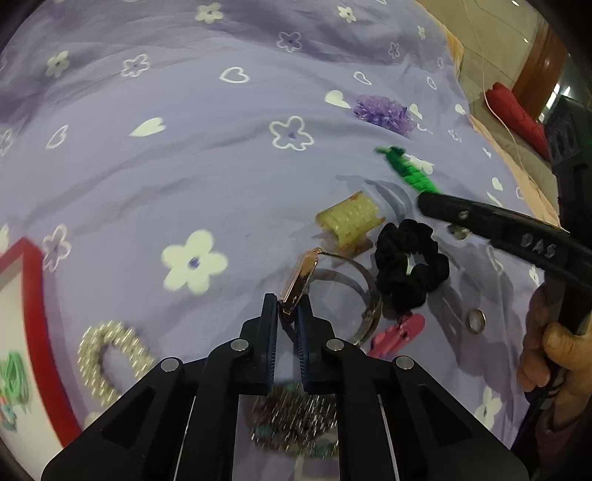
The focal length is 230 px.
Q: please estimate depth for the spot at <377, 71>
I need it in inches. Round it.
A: Around 13 inches.
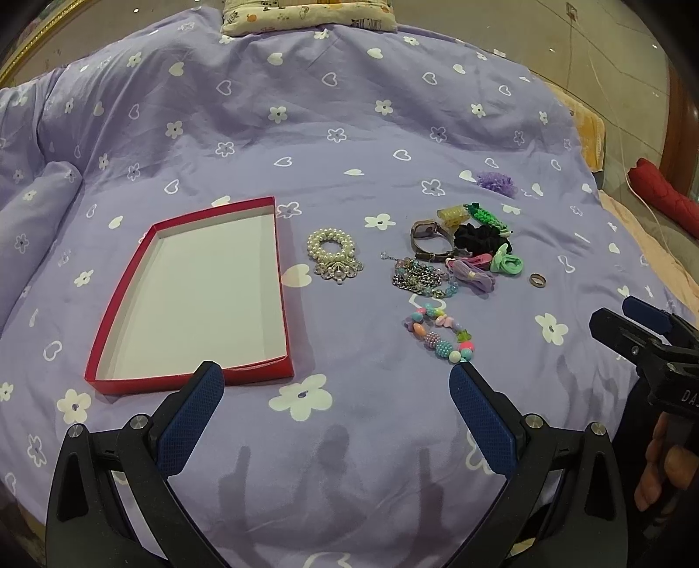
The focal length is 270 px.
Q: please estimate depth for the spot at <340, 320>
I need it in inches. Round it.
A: Around 10 inches.
